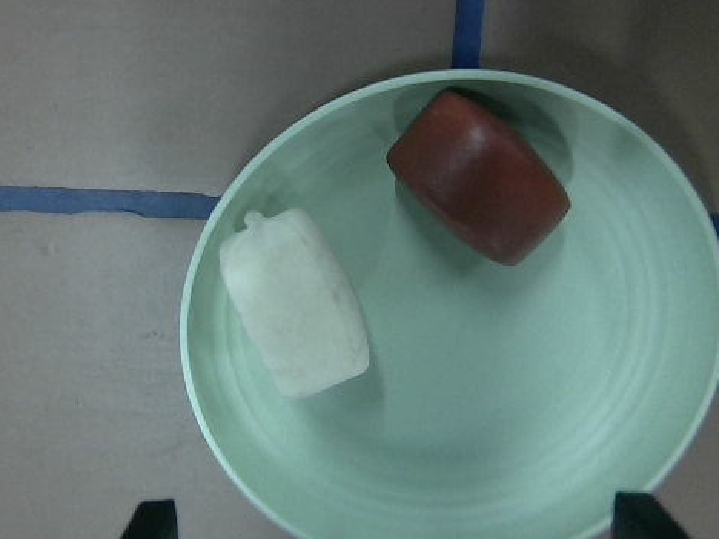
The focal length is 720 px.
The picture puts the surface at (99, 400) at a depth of 29.6 centimetres.
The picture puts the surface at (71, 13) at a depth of 24.5 centimetres.
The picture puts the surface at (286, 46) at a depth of 25.1 centimetres.
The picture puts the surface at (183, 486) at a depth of 31.2 centimetres.
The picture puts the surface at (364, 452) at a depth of 29.7 centimetres.
